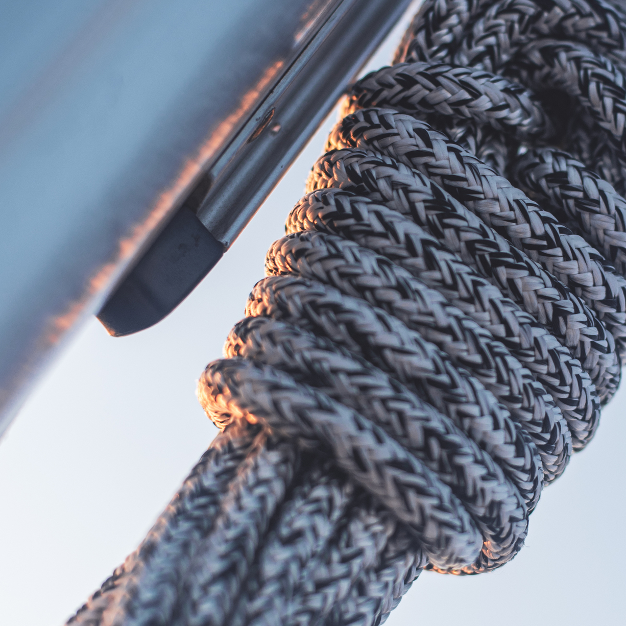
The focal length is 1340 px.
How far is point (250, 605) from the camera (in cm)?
22.5
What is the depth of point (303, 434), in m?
0.235
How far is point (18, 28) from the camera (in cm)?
18.5
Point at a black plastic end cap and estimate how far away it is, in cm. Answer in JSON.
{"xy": [161, 274], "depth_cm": 24.3}
